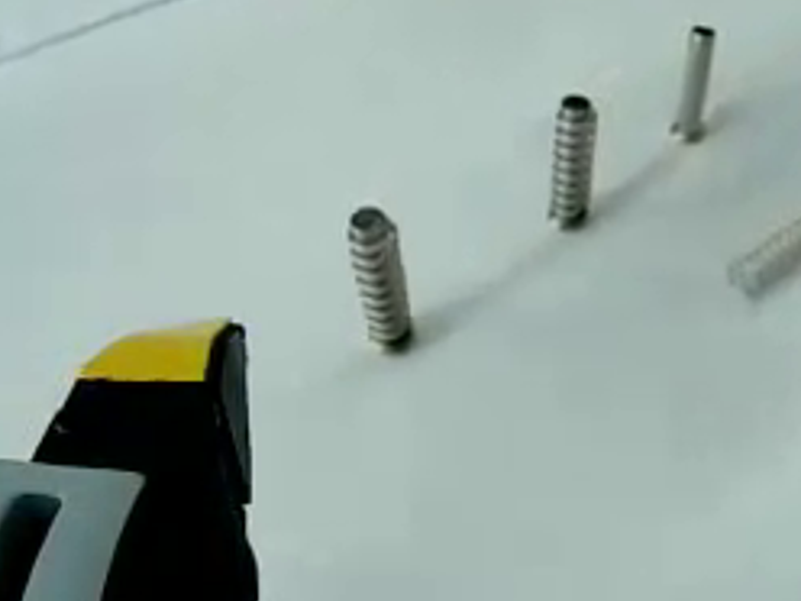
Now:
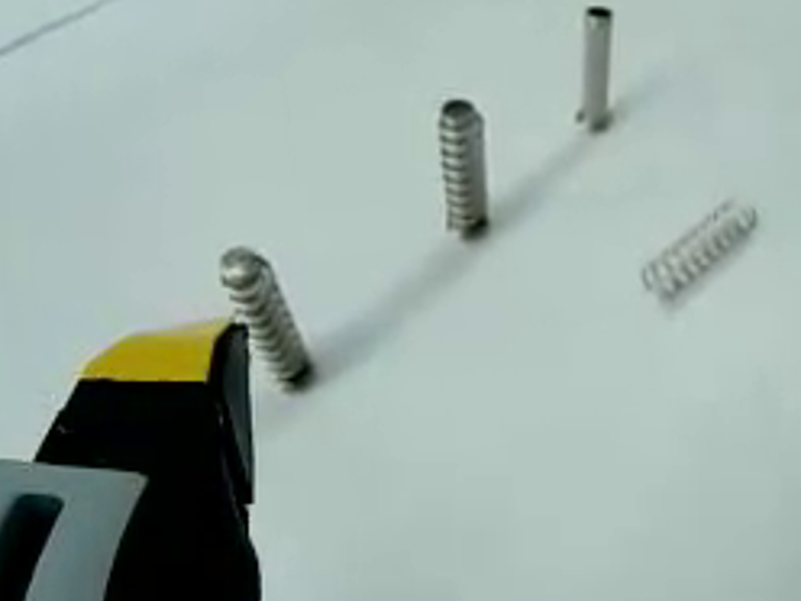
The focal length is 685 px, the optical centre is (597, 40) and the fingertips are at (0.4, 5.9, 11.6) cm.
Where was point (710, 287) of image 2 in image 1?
[789, 290]
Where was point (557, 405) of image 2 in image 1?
[642, 385]
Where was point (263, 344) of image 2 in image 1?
[372, 305]
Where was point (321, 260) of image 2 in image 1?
[431, 233]
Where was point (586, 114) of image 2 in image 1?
[681, 126]
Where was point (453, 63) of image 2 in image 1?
[556, 70]
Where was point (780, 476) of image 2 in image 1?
out of view
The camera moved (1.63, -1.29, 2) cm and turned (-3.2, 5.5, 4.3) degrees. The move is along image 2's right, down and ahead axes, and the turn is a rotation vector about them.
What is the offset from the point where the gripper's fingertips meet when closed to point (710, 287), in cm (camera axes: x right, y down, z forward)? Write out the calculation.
Same point in image 1: (789, 290)
Lens distortion: too large to triangulate
Depth by eye ≈ 23.7 cm
Right of the camera ≈ 4.1 cm
Down from the camera ≈ 9.1 cm
From the fingertips = (right, down, depth) − fingertips = (4.1, 9.1, 23.7) − (0.4, 5.9, 11.6) = (3.7, 3.2, 12.1) cm
Between the fingers? no
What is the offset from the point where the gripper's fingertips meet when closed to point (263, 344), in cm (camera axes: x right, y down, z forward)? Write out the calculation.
Same point in image 1: (372, 305)
Lens distortion: too large to triangulate
Depth by eye ≈ 17.5 cm
Right of the camera ≈ -10.2 cm
Down from the camera ≈ 9.2 cm
From the fingertips = (right, down, depth) − fingertips = (-10.2, 9.2, 17.5) − (0.4, 5.9, 11.6) = (-10.6, 3.3, 5.9) cm
Between the fingers? no
